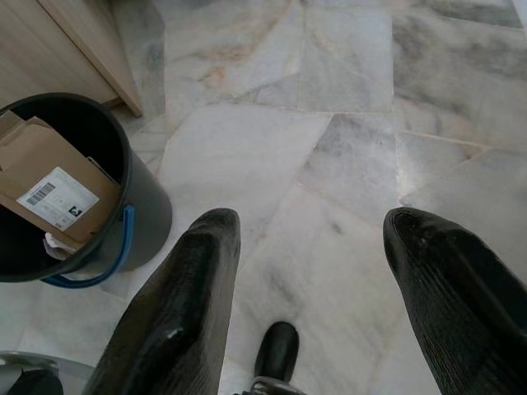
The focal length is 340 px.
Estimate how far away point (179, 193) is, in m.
0.735
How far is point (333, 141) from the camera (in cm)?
73.6
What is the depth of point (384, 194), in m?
0.700
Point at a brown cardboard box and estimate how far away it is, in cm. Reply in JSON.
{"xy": [52, 187], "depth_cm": 54.5}
